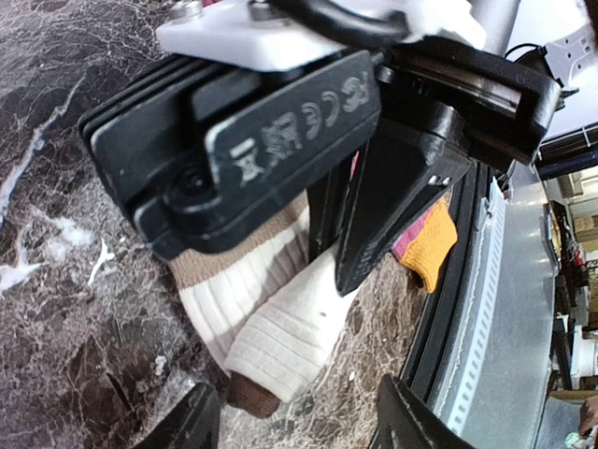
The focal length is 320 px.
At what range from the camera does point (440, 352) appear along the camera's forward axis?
22.1 cm

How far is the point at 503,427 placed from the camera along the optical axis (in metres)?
0.286

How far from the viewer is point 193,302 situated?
11.8cm

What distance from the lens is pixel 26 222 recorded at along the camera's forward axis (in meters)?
0.090

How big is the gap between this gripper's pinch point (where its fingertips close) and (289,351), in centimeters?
2.1

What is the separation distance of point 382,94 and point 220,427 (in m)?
0.139

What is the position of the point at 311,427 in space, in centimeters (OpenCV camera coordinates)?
(1.0, 10.4, 14.3)

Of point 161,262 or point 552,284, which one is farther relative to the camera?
point 552,284

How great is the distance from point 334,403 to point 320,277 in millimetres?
83

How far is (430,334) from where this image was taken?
216mm

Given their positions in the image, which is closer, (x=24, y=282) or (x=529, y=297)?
(x=24, y=282)

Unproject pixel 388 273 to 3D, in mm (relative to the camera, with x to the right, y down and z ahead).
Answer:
(62, 31, 198)

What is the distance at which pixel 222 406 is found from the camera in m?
0.121

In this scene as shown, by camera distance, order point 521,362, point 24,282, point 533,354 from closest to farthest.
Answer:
point 24,282 < point 521,362 < point 533,354

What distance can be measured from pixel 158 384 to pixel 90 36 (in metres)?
0.158

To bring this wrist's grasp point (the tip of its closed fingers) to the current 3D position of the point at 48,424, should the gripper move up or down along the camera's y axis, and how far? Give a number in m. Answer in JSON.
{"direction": "down", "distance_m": 0.021}

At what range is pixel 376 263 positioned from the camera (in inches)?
5.26

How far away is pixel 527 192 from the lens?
49.6 centimetres

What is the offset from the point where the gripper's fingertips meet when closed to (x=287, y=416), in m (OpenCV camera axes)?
(-0.004, 0.040, 0.046)

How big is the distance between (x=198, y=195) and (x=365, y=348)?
6.43 inches

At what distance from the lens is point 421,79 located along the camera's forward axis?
8.4 cm

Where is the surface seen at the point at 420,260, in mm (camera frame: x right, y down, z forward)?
(87, 23, 205)

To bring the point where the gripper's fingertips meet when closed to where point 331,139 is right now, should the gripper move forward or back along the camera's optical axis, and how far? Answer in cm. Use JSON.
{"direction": "back", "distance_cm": 3.9}

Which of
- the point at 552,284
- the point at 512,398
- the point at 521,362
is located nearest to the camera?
the point at 512,398

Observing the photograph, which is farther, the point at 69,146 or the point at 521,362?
the point at 521,362

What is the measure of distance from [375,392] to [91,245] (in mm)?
171

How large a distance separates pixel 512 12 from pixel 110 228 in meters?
0.163
